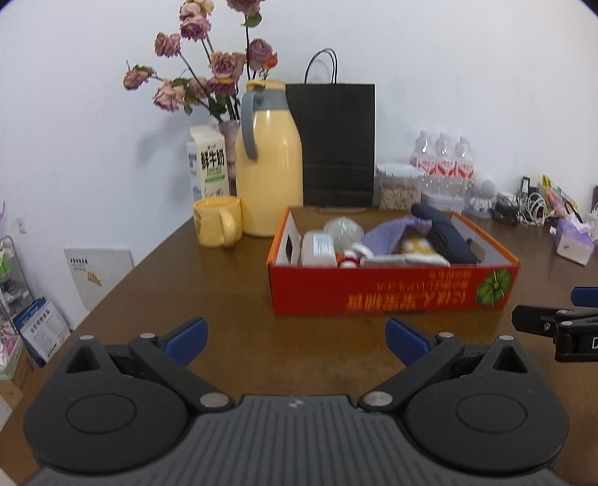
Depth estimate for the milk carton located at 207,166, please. It's 590 mm away.
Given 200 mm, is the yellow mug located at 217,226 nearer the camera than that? No
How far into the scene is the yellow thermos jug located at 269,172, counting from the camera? 514 mm.
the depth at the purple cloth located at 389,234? Roughly 402 mm.
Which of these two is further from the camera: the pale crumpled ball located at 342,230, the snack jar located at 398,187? The farther one is the snack jar.
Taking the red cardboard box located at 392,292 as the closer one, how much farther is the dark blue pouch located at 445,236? 48 mm, approximately.
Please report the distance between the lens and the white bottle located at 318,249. Estimated at 346 mm.
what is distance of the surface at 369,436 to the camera Roughly 46 mm.
